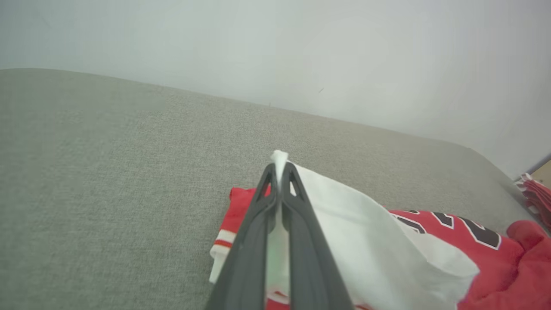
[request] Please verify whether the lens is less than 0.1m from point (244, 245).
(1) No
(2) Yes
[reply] (2) Yes
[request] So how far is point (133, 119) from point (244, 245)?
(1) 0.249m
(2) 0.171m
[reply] (1) 0.249m
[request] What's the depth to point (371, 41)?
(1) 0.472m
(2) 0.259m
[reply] (1) 0.472m
